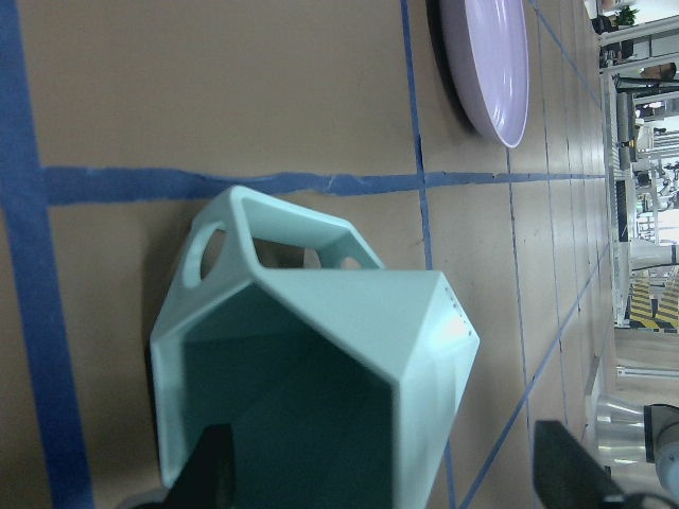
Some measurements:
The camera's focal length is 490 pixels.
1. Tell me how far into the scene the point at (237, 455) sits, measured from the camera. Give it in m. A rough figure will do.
Maybe 0.16 m.
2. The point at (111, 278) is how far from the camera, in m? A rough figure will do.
The point at (111, 278) sits about 0.13 m away.
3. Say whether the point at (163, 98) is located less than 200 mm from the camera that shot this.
yes
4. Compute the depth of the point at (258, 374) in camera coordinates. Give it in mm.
I'd say 175 mm.
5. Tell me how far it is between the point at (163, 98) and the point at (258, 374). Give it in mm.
Straight line: 98 mm.
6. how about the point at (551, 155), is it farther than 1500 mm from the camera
no
